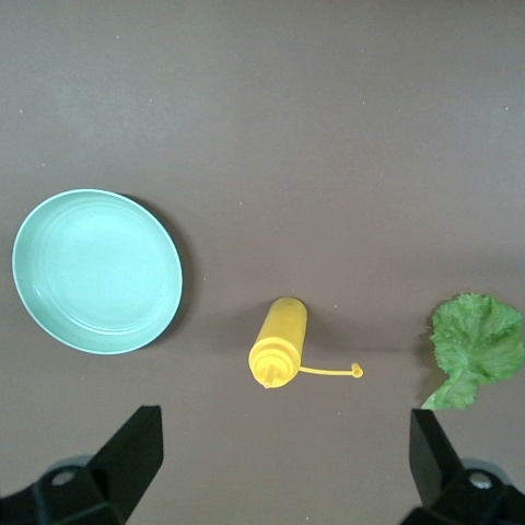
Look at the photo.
Query: If the lettuce were nudged slightly leftward in the image, would it get farther sideways from the yellow squeeze bottle located at x=277, y=350?
Result: no
Query: To drag the lettuce toward the centre of the photo, which way should it be pulled, left or right?
Result: left
Query: Would the mint-green plate located at x=94, y=261 be left of centre in a horizontally flipped copy of this image?
Result: no
